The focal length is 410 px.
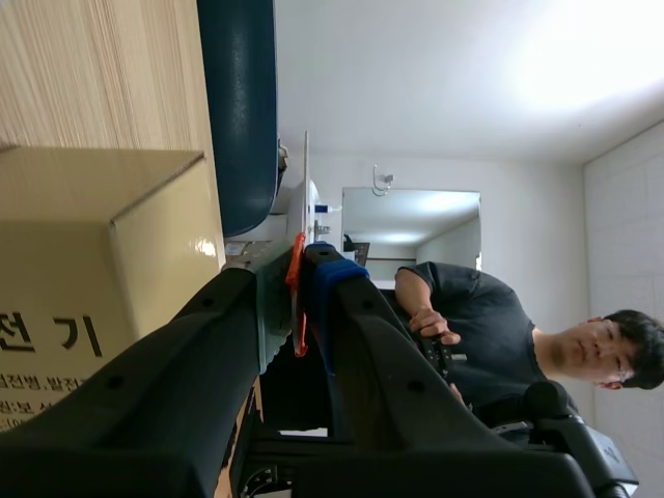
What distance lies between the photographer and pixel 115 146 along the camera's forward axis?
31.5 centimetres

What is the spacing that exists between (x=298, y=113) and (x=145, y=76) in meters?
1.868

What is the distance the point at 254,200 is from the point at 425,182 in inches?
84.78

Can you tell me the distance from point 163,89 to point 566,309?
8.724 feet

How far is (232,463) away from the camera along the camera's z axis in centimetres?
70.1

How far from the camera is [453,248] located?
2933 millimetres

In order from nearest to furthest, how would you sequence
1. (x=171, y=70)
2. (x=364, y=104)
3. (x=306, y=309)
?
(x=306, y=309), (x=171, y=70), (x=364, y=104)

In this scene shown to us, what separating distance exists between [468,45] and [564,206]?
1.481 meters

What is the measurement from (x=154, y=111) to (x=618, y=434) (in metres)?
2.709

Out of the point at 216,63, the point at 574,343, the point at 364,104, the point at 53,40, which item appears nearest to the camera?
the point at 53,40

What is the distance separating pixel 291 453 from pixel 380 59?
145.9 centimetres

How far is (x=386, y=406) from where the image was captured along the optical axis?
0.064 m

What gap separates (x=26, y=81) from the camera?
0.225 metres

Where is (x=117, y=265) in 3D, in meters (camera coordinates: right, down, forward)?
(-0.079, 0.007, 0.144)

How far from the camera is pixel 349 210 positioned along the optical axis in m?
2.873

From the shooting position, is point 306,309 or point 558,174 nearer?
point 306,309

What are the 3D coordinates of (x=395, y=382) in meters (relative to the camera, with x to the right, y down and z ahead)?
(0.010, 0.023, 0.068)

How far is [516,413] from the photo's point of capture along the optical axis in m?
0.947

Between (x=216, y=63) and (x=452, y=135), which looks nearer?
(x=216, y=63)

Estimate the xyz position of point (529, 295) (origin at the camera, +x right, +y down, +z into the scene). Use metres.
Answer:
(1.186, 0.302, 2.506)

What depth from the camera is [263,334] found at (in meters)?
0.109

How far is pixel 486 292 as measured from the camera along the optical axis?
3.782ft

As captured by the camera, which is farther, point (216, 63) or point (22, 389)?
point (216, 63)
